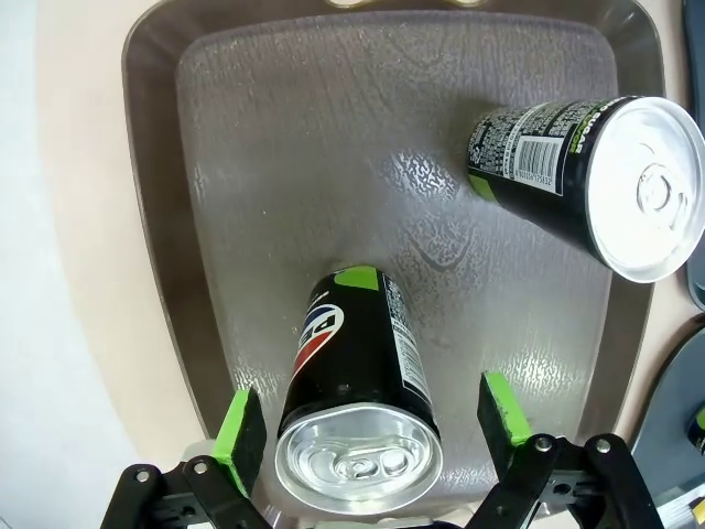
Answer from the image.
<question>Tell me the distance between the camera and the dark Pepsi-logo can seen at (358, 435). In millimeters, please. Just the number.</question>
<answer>110</answer>
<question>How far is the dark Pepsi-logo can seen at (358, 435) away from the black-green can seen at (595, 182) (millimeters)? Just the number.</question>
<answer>95</answer>
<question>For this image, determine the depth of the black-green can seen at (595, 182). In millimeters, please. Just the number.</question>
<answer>84</answer>
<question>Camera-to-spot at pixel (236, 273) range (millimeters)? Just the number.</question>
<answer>217</answer>
